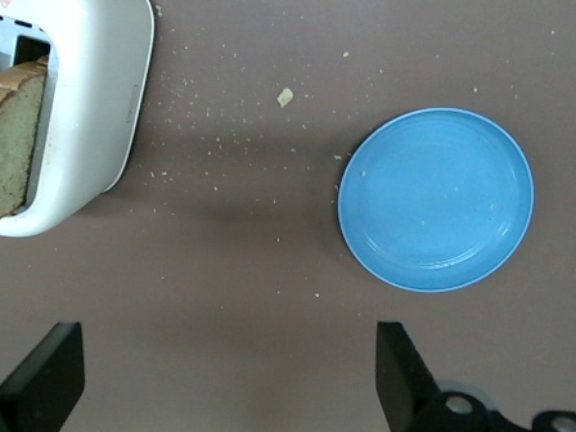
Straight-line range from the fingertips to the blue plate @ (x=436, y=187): 40.6 centimetres.
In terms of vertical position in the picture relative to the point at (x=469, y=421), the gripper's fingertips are further up.
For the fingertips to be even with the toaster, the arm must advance 19.9 centimetres.
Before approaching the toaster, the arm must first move 12.9 centimetres to the left and 14.1 centimetres up.
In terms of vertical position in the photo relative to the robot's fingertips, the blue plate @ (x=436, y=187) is further up.
